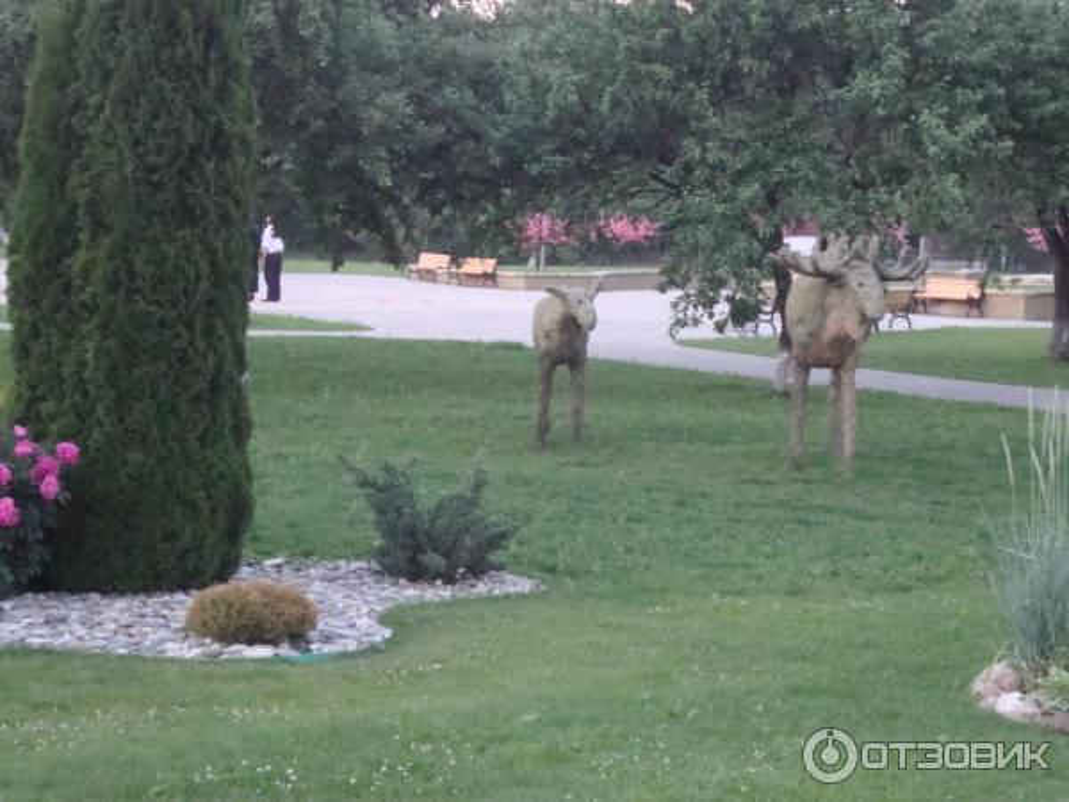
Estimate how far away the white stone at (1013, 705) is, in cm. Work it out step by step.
Opposite edges: (996, 700), (1039, 714)
Real size ≈ 18.3 cm
Size in pixels = √((1039 - 996)² + (714 - 700)²) = 45 px
Focal length ≈ 1850 px
Distance = focal length × real size / size in pixels = 1850 × 18.3 / 45 = 752.3 cm
